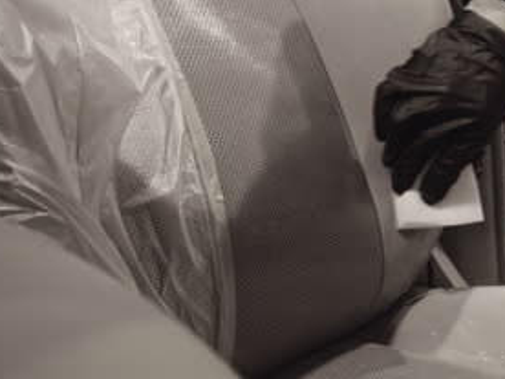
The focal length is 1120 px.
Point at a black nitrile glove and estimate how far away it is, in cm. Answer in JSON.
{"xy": [449, 103], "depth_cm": 94.2}
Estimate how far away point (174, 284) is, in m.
0.812
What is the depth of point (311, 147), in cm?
90.7
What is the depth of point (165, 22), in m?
0.854
